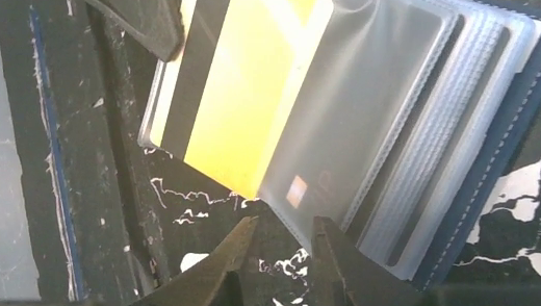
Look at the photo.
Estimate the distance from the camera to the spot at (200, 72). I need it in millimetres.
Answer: around 173 mm
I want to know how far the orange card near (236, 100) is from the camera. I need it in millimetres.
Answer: around 171 mm
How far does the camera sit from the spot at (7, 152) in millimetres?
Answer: around 375 mm
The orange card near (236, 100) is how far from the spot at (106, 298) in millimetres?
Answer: around 195 mm
